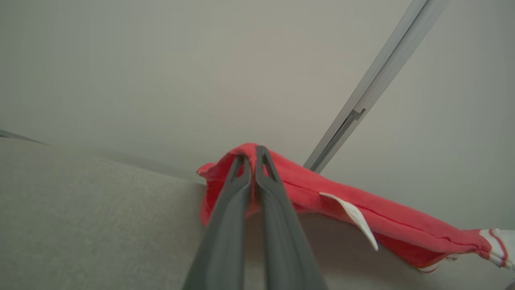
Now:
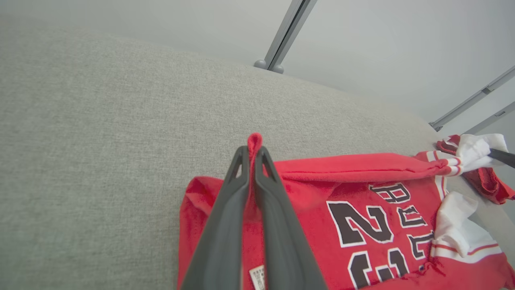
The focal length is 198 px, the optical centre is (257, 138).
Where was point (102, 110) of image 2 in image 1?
out of view
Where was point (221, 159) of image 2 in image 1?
out of view
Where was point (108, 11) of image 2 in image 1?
[158, 131]
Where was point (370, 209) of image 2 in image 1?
out of view
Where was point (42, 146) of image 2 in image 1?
out of view
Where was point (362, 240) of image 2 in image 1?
out of view
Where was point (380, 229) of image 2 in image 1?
out of view
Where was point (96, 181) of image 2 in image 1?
out of view
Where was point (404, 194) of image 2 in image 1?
out of view
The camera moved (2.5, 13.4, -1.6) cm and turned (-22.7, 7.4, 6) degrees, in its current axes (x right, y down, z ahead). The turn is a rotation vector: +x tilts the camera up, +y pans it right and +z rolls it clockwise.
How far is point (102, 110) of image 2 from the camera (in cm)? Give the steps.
In image 1: out of view, so can't triangulate
Estimated depth ~ 18.0 cm
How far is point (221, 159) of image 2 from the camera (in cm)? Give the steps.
In image 1: out of view, so can't triangulate
Estimated depth ~ 19.2 cm
